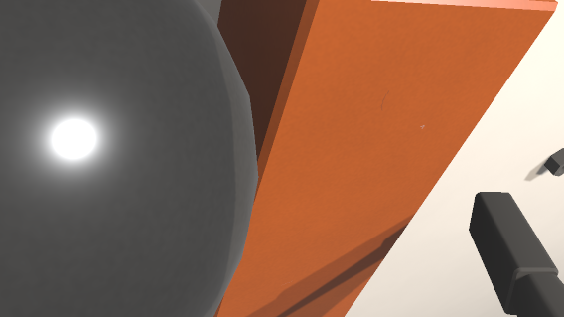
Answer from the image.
the nut lateral displacement from the fingertips: right: 4.7 inches
the spot at column 434, row 316 sideways distance from gripper: right: 3.7 inches
fingertip offset to the block: right: 0.3 inches, up: 1.7 inches, back: 1.0 inches
